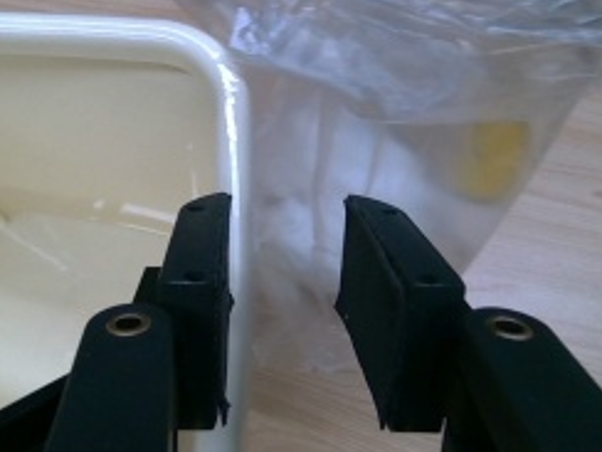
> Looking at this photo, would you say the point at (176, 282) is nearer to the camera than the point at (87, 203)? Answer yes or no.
Yes.
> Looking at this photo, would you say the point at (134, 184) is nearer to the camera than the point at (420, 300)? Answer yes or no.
No.
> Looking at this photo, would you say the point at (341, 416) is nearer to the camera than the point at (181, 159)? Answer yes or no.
No.
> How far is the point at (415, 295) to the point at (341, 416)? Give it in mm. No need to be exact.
Approx. 195 mm.
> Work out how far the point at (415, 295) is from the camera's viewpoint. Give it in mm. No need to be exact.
Approx. 77 mm.
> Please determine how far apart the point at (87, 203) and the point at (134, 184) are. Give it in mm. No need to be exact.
Approx. 39 mm.
